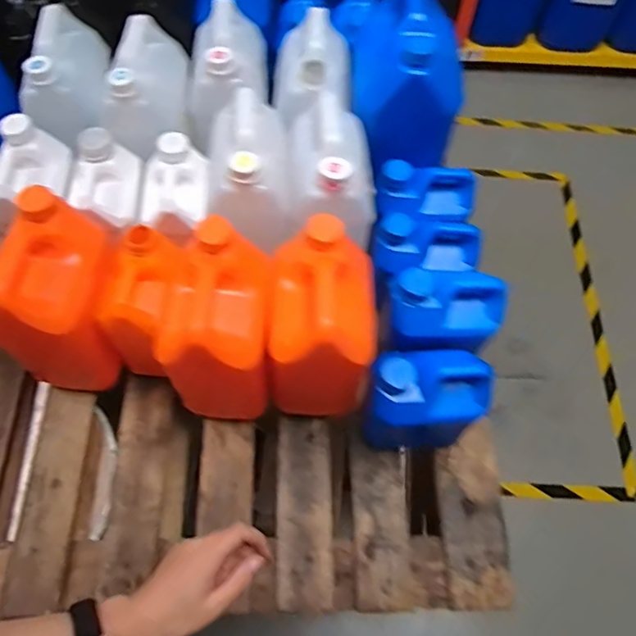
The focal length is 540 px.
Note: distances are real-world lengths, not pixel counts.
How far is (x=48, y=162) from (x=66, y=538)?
0.576 metres

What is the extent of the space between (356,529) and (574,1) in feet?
6.915

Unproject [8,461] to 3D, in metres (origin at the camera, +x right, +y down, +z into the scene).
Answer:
(-0.480, 0.222, 0.831)

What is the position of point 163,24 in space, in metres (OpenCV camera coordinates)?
(-0.261, -0.495, 0.904)

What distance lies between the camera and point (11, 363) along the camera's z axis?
0.901 m

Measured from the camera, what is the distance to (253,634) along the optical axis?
4.295 ft

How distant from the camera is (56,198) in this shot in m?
0.697

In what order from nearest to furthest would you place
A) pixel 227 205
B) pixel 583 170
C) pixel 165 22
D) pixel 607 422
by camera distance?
pixel 227 205, pixel 165 22, pixel 607 422, pixel 583 170

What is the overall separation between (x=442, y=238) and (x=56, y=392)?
2.205 feet

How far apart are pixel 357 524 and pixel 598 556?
36.23 inches

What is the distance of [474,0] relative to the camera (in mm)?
1952

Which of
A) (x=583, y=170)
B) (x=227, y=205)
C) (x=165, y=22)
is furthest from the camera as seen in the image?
(x=583, y=170)

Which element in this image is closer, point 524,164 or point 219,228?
point 219,228

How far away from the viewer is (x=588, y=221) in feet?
6.541

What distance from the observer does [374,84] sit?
2.780ft

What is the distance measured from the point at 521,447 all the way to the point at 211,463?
1085 millimetres

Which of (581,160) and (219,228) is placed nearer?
(219,228)

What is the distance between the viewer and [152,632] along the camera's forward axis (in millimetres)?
478

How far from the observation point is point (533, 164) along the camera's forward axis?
206.4cm

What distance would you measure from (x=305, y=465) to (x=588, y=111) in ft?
7.523

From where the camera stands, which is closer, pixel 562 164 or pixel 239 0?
pixel 239 0

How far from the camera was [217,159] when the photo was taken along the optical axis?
856mm

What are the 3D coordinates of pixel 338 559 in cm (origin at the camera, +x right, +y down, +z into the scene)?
(2.9, 34.8, 77.2)
